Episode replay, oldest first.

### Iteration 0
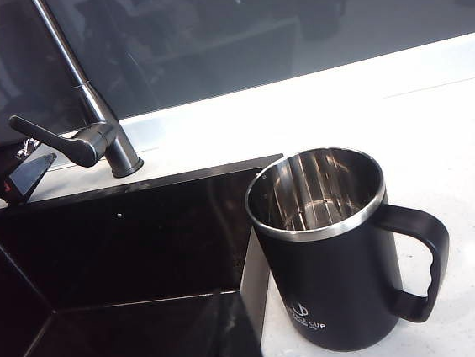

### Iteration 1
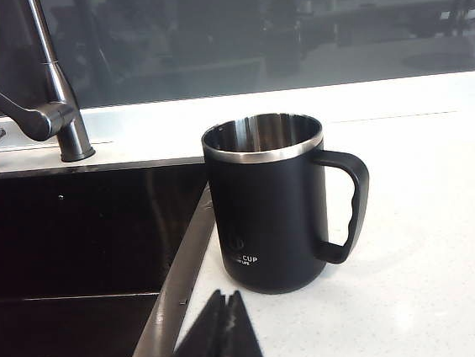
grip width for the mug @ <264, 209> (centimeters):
10.6

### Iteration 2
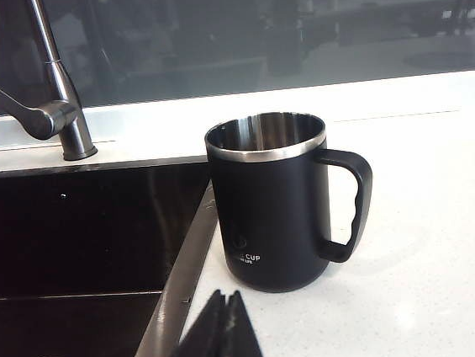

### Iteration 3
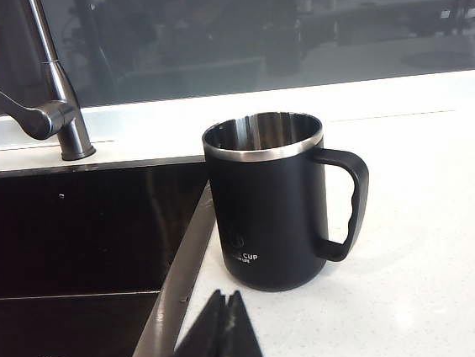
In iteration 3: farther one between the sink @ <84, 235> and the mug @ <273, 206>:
sink
